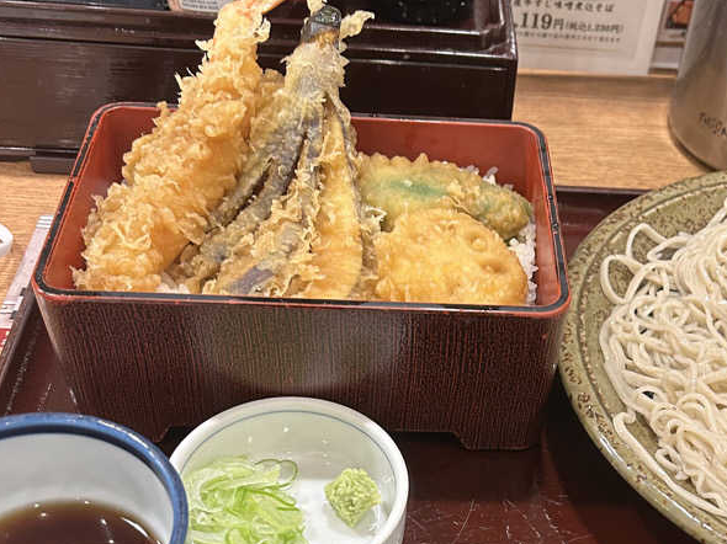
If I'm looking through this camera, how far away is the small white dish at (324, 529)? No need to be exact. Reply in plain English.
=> Maybe 42 centimetres.
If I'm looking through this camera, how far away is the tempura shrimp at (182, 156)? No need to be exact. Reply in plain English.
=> Maybe 46 centimetres.
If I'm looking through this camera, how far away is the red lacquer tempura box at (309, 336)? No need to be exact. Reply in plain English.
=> Maybe 42 centimetres.
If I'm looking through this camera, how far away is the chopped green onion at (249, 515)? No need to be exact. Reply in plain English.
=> Maybe 41 centimetres.
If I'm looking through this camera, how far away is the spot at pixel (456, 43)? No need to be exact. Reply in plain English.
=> Maybe 53 centimetres.
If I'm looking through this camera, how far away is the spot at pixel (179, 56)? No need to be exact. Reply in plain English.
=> Maybe 54 centimetres.
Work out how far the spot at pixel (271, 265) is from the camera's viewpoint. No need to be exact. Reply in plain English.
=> It's about 45 centimetres away.
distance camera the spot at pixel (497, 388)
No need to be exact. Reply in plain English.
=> About 44 centimetres.
